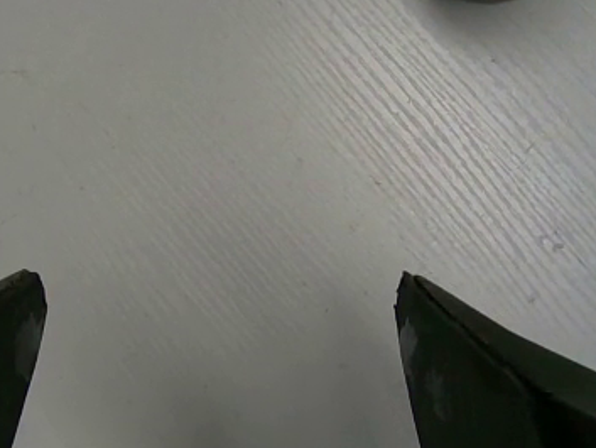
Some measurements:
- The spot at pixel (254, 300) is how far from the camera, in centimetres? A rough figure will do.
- 28 centimetres.
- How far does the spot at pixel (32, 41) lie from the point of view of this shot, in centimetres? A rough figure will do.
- The depth is 30 centimetres.
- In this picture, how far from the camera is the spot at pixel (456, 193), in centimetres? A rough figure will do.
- Roughly 27 centimetres from the viewpoint.
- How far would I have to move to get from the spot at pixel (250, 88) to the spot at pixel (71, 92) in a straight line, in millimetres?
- Somewhere around 85 millimetres.
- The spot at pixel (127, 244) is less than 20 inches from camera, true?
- Yes.
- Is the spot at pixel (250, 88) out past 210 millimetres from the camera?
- Yes.
